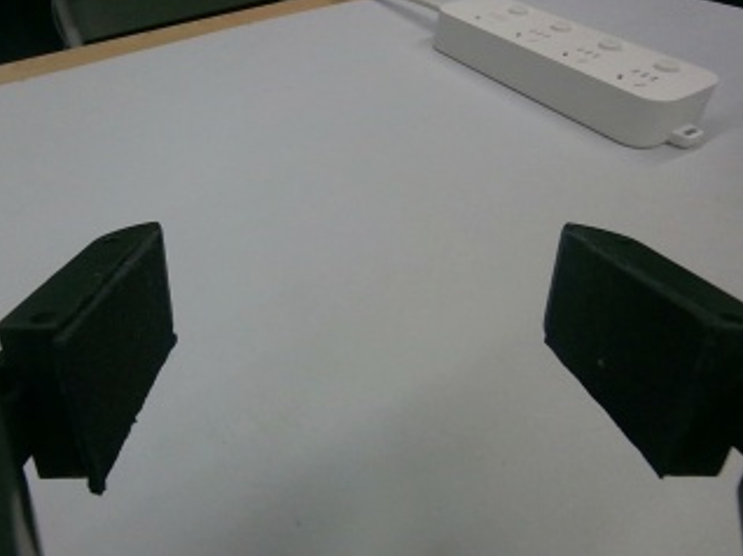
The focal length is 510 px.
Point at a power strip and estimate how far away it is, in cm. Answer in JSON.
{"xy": [580, 66], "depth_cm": 32.7}
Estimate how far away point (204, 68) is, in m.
0.42
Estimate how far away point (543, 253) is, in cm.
24.8
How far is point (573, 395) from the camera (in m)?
0.19
